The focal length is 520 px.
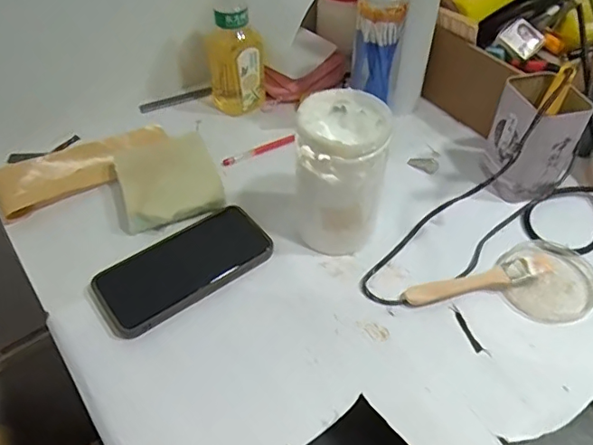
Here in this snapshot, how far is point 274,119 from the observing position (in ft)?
2.189

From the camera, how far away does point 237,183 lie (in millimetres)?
588

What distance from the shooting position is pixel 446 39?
2.051 feet

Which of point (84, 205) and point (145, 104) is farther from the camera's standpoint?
point (145, 104)

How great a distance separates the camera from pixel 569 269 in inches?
19.68

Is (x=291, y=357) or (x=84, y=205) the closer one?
(x=291, y=357)

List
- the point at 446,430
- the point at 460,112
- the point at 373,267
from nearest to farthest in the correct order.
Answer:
1. the point at 446,430
2. the point at 373,267
3. the point at 460,112

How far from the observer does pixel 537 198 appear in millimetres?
561

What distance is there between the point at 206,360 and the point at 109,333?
8.9cm

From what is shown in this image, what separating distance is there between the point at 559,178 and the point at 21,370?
0.823m

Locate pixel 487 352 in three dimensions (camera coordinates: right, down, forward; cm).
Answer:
(16.4, 11.1, 44.6)

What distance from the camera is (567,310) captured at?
18.68 inches

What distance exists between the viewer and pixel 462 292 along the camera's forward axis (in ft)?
1.586

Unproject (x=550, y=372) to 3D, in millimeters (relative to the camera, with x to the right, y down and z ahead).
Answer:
(212, 125, 435)

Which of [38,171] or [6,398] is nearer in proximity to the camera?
[38,171]

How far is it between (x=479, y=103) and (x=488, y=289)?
0.267 metres

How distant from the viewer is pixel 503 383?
42.9 centimetres

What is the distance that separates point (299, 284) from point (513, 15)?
390 millimetres

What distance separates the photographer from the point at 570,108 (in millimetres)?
506

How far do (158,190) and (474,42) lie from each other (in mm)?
396

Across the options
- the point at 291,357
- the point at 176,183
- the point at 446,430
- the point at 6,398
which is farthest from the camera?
the point at 6,398

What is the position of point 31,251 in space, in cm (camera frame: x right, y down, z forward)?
(-28.9, 3.2, 56.5)

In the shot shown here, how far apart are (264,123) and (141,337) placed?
1.046 feet
